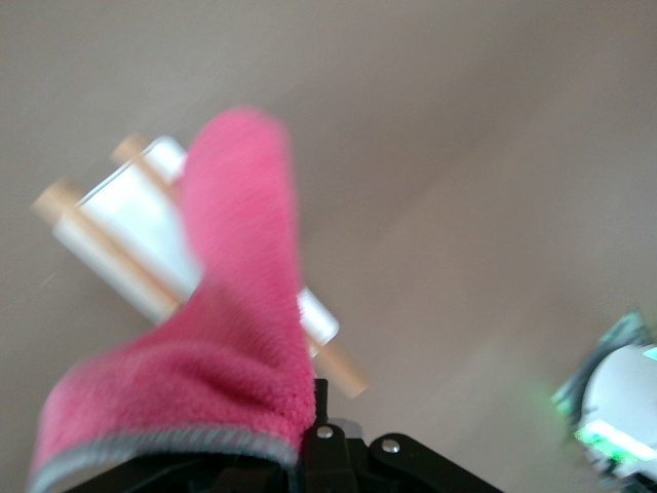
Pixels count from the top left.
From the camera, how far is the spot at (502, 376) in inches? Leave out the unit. 19.8
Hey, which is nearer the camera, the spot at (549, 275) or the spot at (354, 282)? spot at (354, 282)
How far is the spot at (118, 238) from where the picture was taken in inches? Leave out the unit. 12.5
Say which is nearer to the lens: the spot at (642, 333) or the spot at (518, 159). spot at (518, 159)
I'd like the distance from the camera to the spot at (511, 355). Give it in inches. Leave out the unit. 19.8
